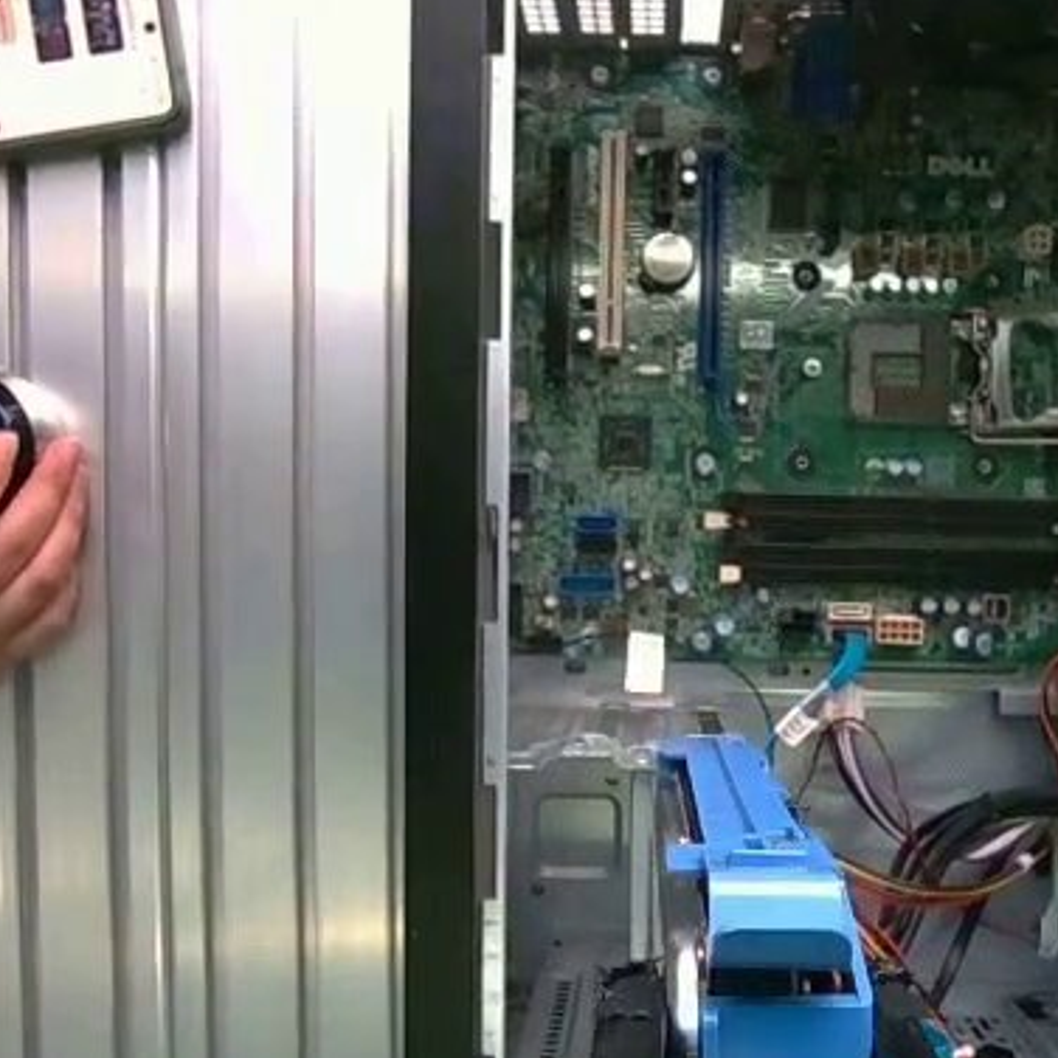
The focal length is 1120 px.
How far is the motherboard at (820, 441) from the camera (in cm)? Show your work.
True size ≈ 22.7 cm
Endpoints: (817, 660), (826, 100)
Size in pixels = sqrt((826 - 817)^2 + (660 - 100)^2) = 560 px
Depth = focal length * true size / size in pixels = 1120 * 22.7 / 560 = 45.4 cm
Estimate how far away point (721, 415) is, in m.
0.452
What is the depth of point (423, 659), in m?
0.297
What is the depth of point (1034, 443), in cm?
44.5
